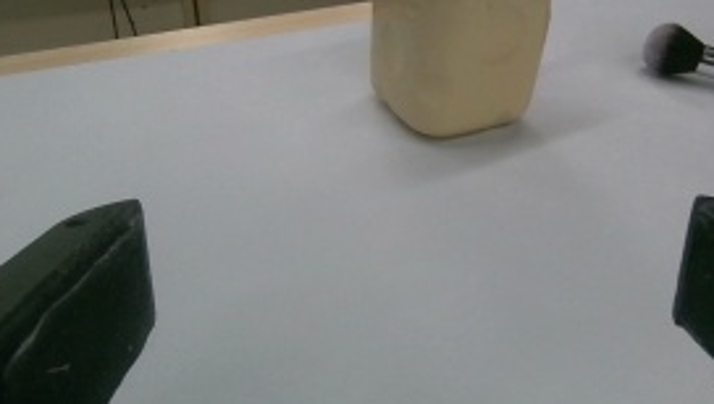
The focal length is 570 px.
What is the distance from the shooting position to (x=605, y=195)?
29.2 centimetres

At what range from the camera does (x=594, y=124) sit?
34.9 cm

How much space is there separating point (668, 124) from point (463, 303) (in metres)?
0.213

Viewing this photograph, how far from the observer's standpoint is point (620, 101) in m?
0.375

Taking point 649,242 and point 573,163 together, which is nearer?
point 649,242

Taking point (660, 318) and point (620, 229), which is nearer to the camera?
point (660, 318)

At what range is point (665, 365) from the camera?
208 millimetres

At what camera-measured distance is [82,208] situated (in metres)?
0.272

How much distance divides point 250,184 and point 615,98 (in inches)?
9.87

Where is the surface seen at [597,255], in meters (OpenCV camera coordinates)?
(0.107, 0.024, 0.254)

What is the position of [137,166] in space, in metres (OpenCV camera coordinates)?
(-0.116, -0.019, 0.300)

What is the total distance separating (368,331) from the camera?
0.712ft

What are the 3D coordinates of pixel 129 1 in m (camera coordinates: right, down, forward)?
(-0.558, -0.494, 1.382)

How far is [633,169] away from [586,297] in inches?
4.43

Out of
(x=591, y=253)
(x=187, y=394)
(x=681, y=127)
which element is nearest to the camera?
(x=187, y=394)

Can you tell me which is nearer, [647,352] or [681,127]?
[647,352]

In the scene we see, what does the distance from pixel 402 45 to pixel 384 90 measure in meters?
0.040

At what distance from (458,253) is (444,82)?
0.098 meters

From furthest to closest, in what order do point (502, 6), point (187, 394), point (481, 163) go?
point (481, 163) → point (502, 6) → point (187, 394)

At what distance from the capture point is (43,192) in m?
0.281

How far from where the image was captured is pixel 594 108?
14.39 inches

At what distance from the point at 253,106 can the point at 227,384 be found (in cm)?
20.1

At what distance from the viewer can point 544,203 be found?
0.285 metres
